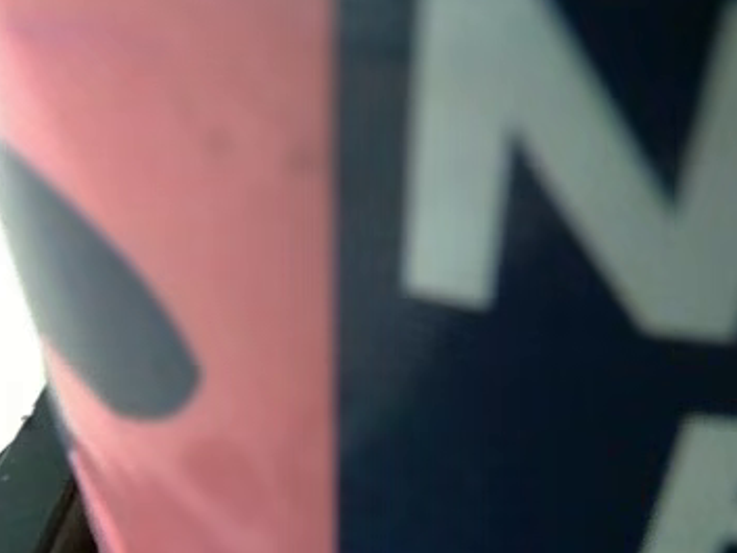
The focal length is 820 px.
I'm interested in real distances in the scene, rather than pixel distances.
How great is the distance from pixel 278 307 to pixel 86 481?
0.02 m

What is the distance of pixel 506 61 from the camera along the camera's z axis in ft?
0.11

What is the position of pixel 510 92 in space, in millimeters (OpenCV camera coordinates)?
(6, -8, 34)

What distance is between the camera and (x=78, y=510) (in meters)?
0.06

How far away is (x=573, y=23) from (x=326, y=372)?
0.81 inches

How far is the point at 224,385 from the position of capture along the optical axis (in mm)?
45

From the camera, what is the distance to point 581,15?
33 millimetres

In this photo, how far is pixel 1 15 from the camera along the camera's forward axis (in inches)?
1.58

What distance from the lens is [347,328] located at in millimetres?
41

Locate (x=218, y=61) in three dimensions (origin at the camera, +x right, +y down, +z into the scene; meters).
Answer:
(-0.007, -0.009, 0.036)

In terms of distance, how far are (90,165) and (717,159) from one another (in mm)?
30

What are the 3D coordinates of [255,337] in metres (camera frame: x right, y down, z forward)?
(-0.006, 0.003, 0.043)

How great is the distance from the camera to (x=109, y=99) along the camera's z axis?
3.9cm

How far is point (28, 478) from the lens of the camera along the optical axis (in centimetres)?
6.5

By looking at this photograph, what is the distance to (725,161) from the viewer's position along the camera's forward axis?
0.03 metres
